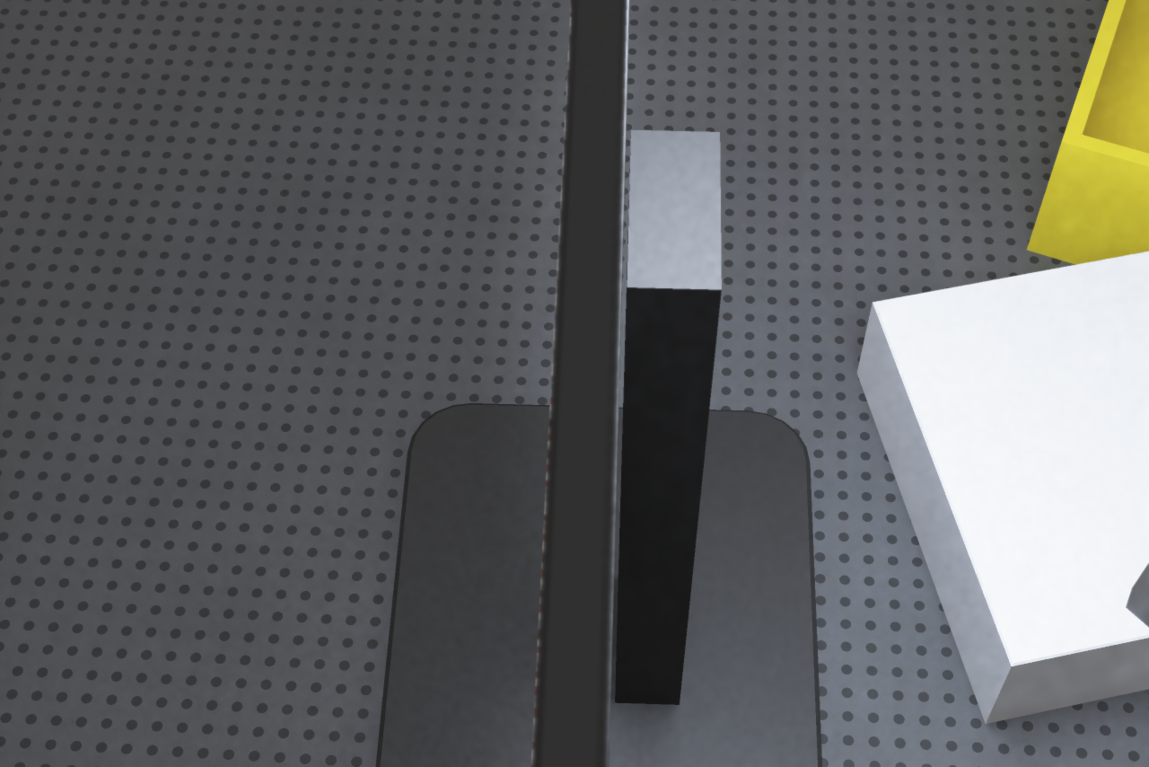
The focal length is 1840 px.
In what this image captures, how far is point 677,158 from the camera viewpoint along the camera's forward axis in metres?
0.510

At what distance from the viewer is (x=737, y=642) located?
2.378 ft

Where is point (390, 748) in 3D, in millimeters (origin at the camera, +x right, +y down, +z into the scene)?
(-70, 139, 701)

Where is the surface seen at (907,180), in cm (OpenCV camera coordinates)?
(15.8, -9.6, 86.7)

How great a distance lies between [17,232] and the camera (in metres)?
0.854

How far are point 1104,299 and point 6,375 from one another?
0.474 metres

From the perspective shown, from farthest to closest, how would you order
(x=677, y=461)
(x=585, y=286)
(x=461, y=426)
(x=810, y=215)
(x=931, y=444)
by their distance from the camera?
1. (x=810, y=215)
2. (x=461, y=426)
3. (x=931, y=444)
4. (x=677, y=461)
5. (x=585, y=286)

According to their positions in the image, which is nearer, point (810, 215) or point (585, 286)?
point (585, 286)

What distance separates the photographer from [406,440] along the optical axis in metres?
0.789

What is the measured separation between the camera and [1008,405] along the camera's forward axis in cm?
73.3

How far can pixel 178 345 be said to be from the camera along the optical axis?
81.8 cm

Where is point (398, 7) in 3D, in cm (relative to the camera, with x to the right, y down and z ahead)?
(-9.0, -19.1, 93.2)

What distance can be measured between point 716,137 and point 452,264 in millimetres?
341

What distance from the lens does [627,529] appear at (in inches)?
23.45

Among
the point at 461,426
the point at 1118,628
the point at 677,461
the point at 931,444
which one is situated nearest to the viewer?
the point at 677,461

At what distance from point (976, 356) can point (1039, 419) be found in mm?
37

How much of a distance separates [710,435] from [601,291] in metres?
0.545

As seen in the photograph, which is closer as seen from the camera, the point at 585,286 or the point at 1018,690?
the point at 585,286

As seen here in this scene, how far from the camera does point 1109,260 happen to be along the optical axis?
0.772 m

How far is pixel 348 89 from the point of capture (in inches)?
35.50

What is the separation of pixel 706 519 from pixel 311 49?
33.1cm

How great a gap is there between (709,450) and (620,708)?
12.3 centimetres

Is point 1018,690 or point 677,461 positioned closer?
point 677,461
